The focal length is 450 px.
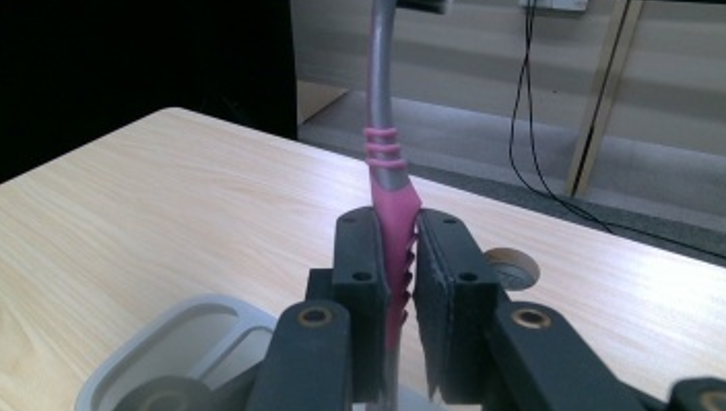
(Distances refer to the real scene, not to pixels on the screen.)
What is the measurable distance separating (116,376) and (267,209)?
280 mm

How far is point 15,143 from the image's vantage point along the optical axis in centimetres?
88.3

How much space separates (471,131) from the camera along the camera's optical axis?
1.57 metres

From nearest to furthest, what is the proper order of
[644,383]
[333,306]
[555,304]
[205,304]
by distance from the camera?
[333,306] → [205,304] → [644,383] → [555,304]

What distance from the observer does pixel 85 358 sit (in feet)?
1.04

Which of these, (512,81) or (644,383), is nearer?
(644,383)

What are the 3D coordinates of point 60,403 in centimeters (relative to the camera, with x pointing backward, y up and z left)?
(-28.9, -13.2, 20.1)

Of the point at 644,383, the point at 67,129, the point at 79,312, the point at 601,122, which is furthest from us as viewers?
the point at 601,122

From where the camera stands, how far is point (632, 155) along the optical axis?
135.1cm

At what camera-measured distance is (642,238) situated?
51.55 inches

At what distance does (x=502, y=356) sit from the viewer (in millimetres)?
68

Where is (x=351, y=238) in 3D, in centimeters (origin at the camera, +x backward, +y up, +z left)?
(-9.1, -0.7, 0.2)

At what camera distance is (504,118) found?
147.4 centimetres

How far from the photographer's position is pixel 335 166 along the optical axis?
50.7 centimetres

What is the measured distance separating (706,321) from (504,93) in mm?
1182

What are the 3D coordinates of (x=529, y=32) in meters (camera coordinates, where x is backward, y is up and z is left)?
(-1.255, 0.479, -0.459)

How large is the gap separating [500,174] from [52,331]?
1.46 meters

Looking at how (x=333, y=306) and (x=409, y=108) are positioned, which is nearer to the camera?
(x=333, y=306)

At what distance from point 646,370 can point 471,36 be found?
123.3 centimetres

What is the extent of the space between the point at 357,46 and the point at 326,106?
1.942 feet

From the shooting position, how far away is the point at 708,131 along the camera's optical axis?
1166 mm

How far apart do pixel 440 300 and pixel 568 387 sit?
0.03 m

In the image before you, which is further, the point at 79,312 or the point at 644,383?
the point at 79,312
